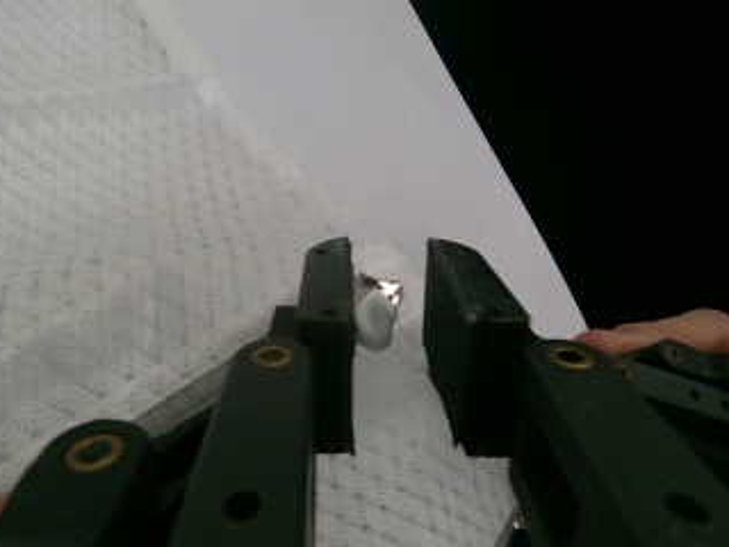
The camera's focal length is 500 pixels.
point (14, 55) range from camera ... 5.6 inches
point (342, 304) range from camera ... 3.3 inches
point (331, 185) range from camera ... 9.1 inches
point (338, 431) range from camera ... 3.1 inches
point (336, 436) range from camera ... 3.1 inches
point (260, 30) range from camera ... 9.1 inches
